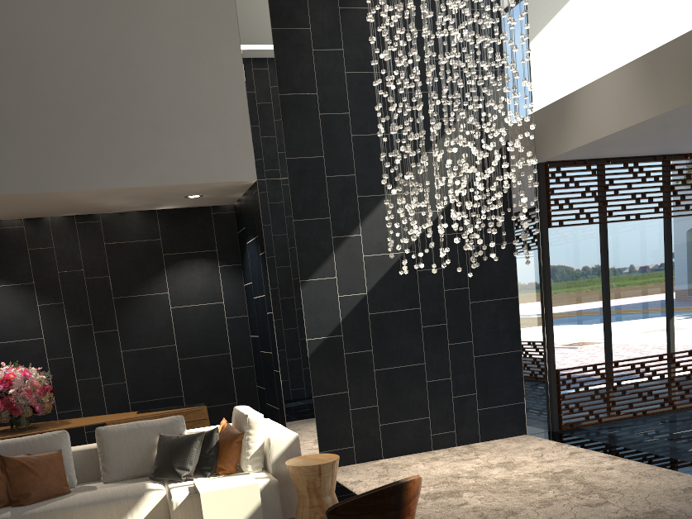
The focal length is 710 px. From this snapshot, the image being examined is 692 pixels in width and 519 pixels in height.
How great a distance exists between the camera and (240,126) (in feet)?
22.6

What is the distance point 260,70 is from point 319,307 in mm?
2172

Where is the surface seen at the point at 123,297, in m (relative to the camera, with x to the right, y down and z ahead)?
(-2.36, 0.40, 7.63)

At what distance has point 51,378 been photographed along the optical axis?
6602mm

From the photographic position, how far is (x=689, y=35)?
19.4 ft

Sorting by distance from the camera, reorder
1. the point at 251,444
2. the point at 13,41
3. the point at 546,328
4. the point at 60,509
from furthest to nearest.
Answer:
the point at 546,328, the point at 13,41, the point at 251,444, the point at 60,509

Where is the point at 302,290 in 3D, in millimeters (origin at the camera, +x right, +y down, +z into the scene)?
(-417, 297, 6915)

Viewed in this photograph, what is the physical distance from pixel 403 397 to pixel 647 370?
2.90 meters

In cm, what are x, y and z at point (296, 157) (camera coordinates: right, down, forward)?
(-46, -91, 702)

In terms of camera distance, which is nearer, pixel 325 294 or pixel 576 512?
pixel 576 512

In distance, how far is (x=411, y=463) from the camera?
6.70 metres

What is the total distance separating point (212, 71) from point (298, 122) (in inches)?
34.0

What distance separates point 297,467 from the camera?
4770mm

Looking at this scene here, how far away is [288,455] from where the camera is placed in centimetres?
514

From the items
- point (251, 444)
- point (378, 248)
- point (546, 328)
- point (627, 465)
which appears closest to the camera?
point (251, 444)

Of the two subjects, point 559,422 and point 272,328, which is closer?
point 272,328

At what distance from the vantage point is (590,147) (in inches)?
285

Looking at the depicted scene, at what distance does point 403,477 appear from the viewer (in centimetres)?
617

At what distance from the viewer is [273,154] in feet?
22.8

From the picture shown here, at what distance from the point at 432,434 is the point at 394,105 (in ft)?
10.3

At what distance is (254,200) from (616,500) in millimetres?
4199

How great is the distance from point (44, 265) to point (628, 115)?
223 inches

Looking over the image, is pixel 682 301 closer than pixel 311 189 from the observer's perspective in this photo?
No
